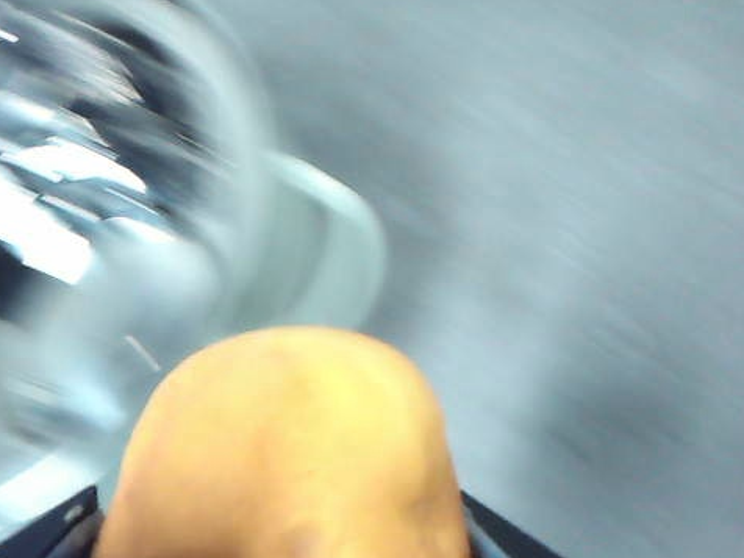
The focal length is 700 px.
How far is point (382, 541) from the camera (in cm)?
9.2
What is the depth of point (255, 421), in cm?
9.8
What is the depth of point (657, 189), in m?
0.323
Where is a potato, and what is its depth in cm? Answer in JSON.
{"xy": [283, 543], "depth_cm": 9.0}
